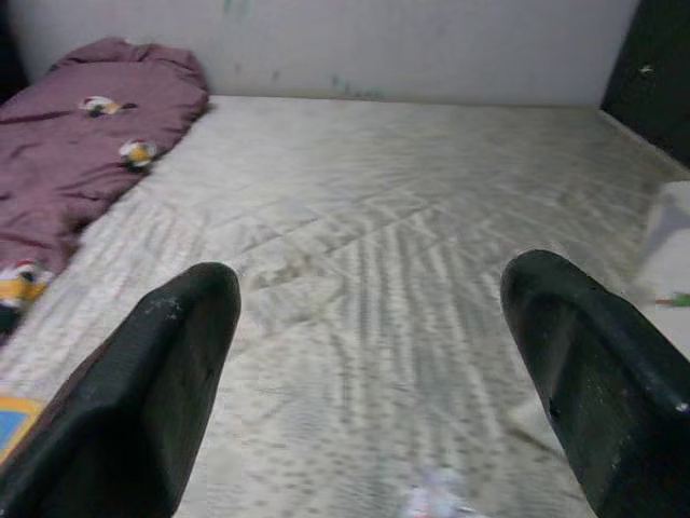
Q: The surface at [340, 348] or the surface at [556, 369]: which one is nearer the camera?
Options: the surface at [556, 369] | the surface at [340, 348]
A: the surface at [556, 369]
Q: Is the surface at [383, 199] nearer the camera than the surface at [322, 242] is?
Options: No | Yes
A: No
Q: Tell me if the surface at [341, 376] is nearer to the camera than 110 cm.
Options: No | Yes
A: Yes
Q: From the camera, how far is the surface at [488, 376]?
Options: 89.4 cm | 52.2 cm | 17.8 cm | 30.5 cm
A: 52.2 cm
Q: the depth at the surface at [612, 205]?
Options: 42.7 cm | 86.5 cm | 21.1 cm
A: 86.5 cm
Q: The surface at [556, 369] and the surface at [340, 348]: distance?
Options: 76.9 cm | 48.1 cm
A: 48.1 cm
